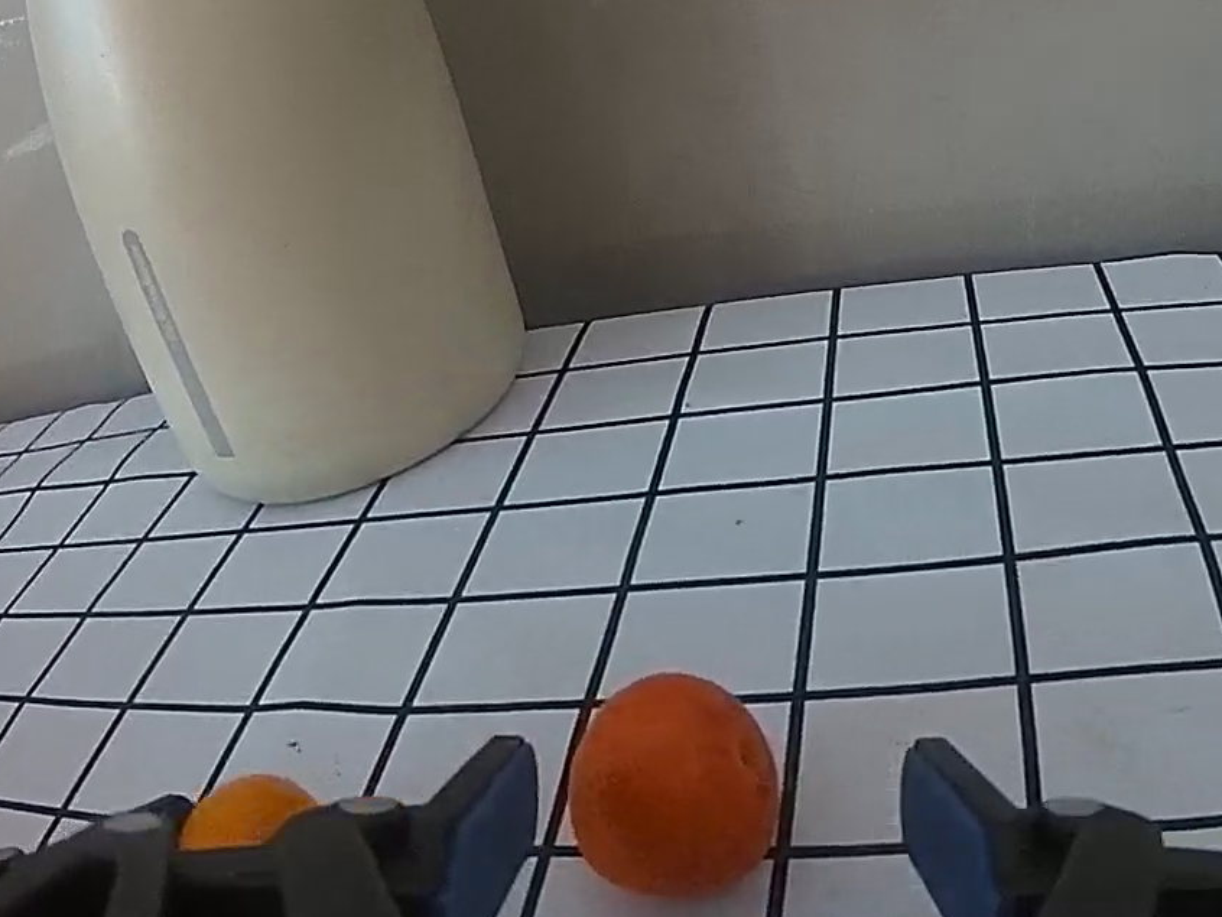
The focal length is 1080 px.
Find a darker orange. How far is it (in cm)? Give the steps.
Position in the image: (673, 786)
Opposite edges: (672, 672), (672, 900)
Apparent size = 900 - 672 = 228 px
Physical size ≈ 3.9 cm
Distance from the camera = focal length * physical size / apparent size = 1080 * 3.9 / 228 = 18.5 cm
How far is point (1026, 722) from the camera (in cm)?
20.2
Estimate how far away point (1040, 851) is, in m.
0.090
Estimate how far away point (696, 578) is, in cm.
26.0
